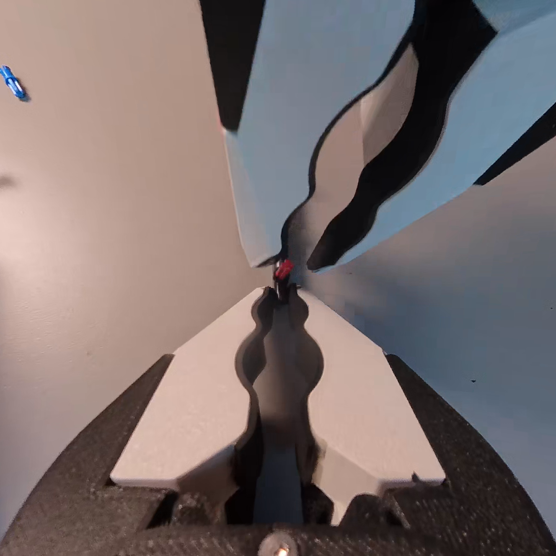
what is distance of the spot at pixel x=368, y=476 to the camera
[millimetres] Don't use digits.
Sixty millimetres
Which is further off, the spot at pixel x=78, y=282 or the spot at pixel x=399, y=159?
The spot at pixel x=78, y=282
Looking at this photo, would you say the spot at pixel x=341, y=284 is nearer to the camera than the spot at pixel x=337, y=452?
No
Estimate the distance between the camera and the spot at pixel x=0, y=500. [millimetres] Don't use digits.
One hundred ten millimetres
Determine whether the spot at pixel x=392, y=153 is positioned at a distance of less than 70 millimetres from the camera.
No
